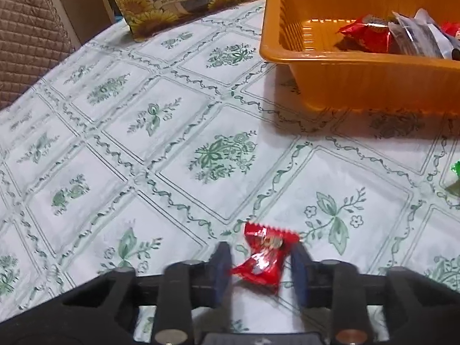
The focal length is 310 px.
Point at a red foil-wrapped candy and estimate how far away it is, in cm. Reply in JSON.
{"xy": [265, 256], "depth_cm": 15.0}
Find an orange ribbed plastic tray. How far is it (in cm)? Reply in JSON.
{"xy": [403, 93], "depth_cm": 20.4}
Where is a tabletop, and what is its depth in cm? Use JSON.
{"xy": [204, 159], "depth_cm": 22.2}
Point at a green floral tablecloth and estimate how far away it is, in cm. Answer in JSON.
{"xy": [170, 143], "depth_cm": 23.5}
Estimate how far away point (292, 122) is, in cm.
23.1
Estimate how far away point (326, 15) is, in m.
0.32
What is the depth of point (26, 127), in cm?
28.0
